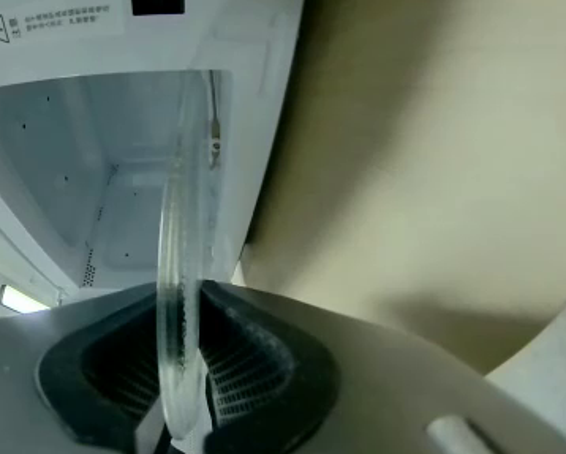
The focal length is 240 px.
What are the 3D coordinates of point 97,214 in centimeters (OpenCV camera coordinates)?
(-28.5, -0.7, 30.0)

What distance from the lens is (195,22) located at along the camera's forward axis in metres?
0.07

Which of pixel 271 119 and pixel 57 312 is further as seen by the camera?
pixel 271 119

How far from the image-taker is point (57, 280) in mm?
205

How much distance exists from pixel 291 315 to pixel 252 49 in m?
0.11

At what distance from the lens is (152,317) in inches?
3.26

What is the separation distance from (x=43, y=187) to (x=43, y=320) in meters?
0.20

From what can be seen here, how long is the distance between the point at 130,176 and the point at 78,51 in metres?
0.36

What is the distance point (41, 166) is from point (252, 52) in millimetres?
235

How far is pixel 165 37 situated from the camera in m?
0.07

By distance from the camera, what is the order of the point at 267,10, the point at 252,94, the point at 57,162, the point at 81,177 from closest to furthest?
the point at 267,10 < the point at 252,94 < the point at 57,162 < the point at 81,177

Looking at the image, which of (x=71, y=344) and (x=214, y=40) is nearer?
(x=71, y=344)

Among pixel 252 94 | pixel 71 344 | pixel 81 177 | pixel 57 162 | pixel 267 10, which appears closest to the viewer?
pixel 71 344

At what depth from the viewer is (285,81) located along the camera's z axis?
0.10m

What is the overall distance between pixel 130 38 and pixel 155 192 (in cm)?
34.3

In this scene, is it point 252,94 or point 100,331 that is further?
point 252,94

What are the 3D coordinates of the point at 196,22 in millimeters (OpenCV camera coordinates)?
(-29, -79, 67)

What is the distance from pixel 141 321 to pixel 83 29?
118mm

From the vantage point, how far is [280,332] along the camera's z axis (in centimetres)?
7.8

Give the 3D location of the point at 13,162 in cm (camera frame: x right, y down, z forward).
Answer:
(-20.7, -3.9, 10.4)

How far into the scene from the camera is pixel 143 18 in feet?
0.19

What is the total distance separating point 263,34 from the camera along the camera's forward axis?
8.1cm

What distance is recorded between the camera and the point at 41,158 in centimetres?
15.0
